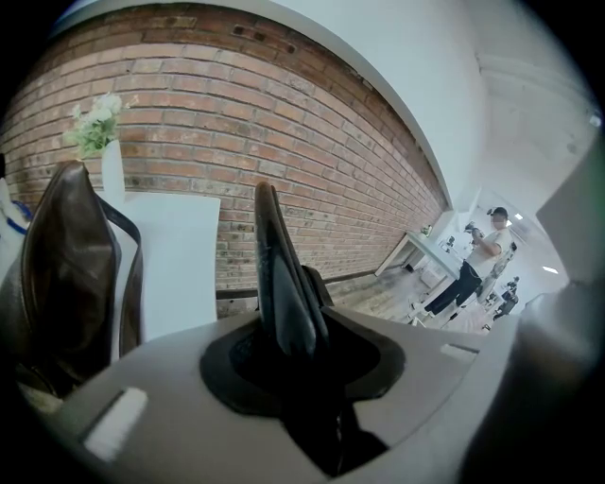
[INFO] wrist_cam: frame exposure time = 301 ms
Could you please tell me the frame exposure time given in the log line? The frame exposure time is 301 ms.
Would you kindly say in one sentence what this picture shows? The picture shows a fisheye view past a dark gripper part into a room with a brick wall, a brown bag, a vase of flowers and a person in the background.
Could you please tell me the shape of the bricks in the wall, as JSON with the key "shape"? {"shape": "rectangular"}
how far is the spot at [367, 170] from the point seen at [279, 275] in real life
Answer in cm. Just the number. 85.7
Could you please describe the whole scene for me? This is a wide, fisheye view of a bright indoor room with a long brick wall and a white ceiling. A brown leather-like bag and a white vase of pale flowers are on the left, by a white surface, while a dark gripper part stands in the centre foreground. On the right, a person in a cap and light top stands in the background.
